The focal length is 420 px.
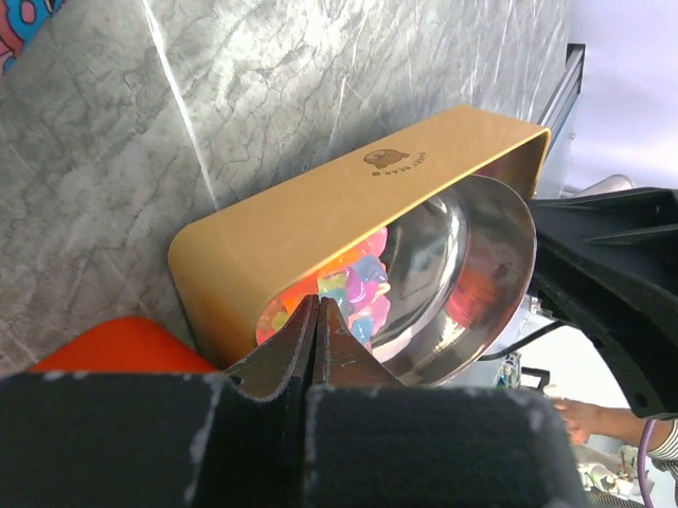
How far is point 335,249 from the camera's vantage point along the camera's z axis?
130 millimetres

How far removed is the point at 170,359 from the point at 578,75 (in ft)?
2.04

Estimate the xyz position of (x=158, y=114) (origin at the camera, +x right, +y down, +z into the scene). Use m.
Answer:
(-0.056, -0.044, 0.129)

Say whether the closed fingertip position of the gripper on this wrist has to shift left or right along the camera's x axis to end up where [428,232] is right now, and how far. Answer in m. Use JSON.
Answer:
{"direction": "right", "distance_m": 0.053}

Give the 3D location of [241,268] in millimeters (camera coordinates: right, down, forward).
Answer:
(-29, 4, 126)

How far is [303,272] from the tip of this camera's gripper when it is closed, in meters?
0.03

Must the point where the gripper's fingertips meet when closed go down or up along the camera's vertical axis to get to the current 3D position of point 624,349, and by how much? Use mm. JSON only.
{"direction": "down", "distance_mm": 30}

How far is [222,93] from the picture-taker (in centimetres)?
14.4

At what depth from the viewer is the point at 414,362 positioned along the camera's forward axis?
0.23 metres

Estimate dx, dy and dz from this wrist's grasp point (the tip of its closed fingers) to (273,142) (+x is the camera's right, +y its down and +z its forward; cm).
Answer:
(-2.0, -6.5, 2.1)

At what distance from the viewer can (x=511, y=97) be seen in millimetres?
376

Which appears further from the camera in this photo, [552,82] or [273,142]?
[552,82]

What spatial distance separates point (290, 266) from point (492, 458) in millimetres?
99

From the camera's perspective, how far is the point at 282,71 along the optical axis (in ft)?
0.53

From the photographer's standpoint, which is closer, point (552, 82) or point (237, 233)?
point (237, 233)

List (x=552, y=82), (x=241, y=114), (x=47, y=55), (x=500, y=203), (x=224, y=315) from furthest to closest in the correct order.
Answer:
(x=552, y=82), (x=500, y=203), (x=241, y=114), (x=224, y=315), (x=47, y=55)

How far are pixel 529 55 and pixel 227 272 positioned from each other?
378 millimetres

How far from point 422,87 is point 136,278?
0.636 ft

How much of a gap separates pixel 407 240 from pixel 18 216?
0.524 ft

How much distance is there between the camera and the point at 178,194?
143 millimetres

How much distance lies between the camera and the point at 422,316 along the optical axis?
22.8 centimetres

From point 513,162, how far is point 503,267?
55 millimetres

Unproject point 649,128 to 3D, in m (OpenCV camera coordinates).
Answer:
(0.437, -0.179, 0.573)

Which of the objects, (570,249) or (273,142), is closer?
(273,142)

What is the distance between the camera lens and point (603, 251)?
0.20 metres

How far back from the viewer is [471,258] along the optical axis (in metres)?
0.22

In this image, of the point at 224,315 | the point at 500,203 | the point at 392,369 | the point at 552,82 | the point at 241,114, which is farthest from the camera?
the point at 552,82
